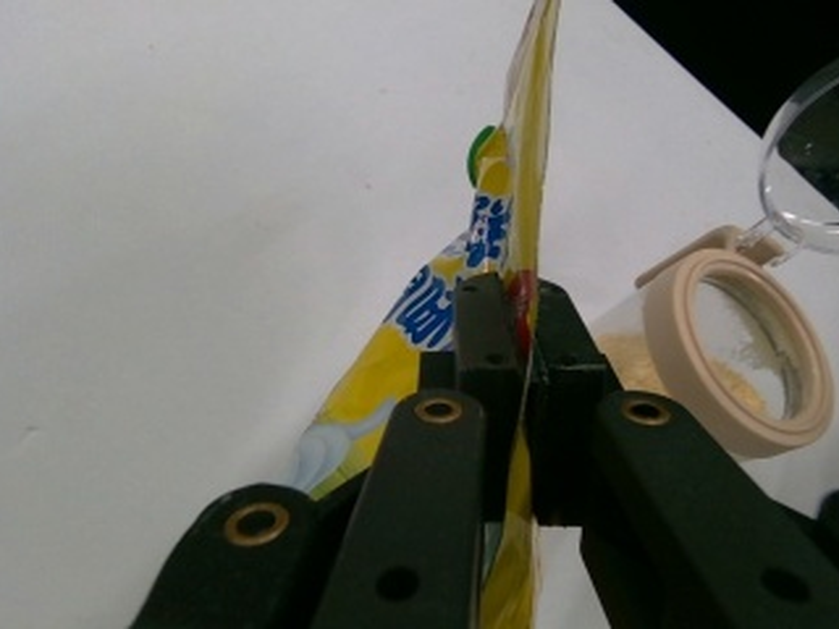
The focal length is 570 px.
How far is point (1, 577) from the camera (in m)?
0.16
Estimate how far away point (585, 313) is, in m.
0.31
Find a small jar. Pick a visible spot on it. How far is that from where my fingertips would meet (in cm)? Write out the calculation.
Where the fingertips would meet: at (499, 324), depth ≈ 11.2 cm
Small jar: at (677, 347), depth ≈ 19.4 cm
Forward = object depth − fingertip depth = 19.4 − 11.2 = 8.2 cm
Right of the fingertips ≈ 6.8 cm
Down from the fingertips ≈ 0.9 cm
Total distance = √(forward² + right² + down²) = √(8.2² + 6.8² + 0.9²) = 10.7 cm
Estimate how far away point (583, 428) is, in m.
0.08
